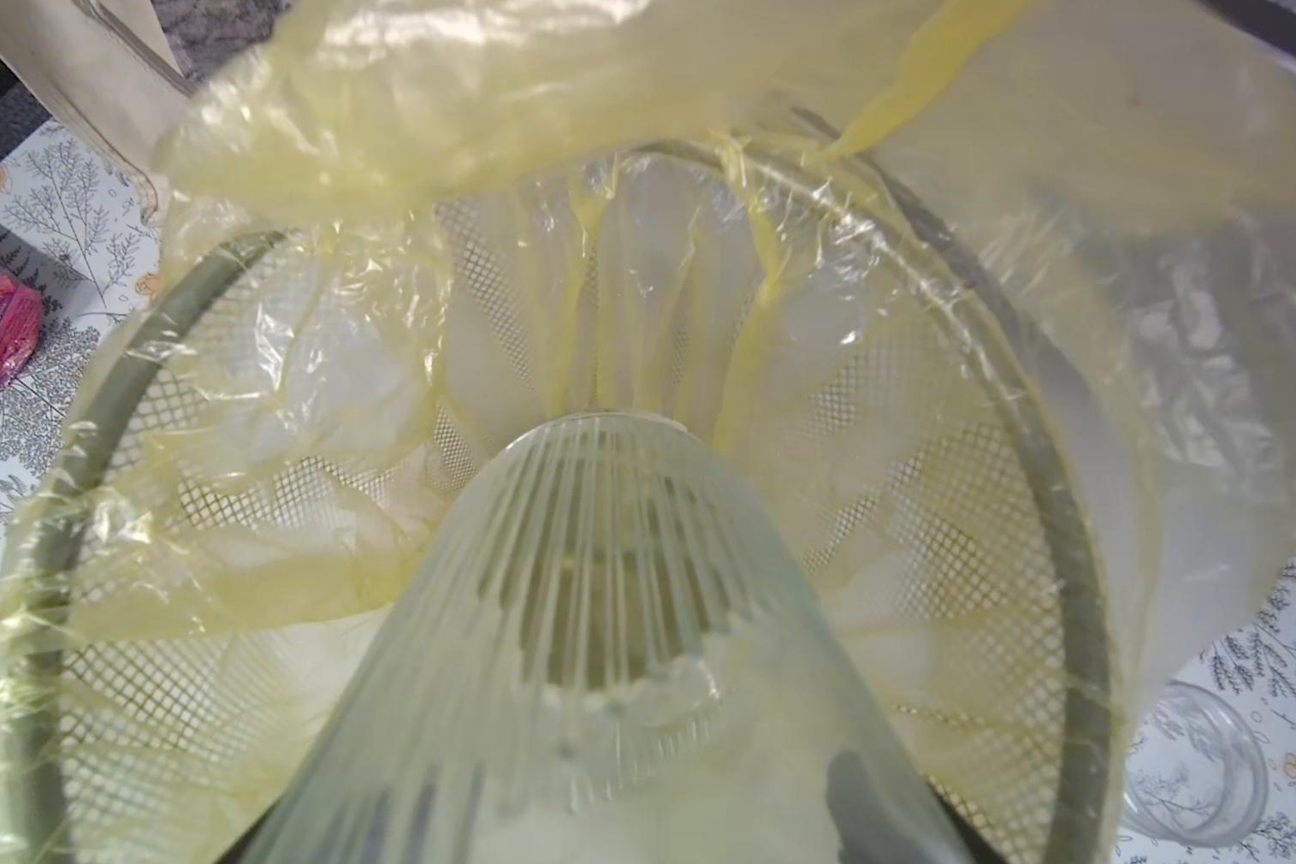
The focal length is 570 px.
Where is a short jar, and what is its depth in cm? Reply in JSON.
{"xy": [1191, 782], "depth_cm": 36.8}
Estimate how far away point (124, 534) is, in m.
0.133
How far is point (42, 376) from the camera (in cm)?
41.6
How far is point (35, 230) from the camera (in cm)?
44.7
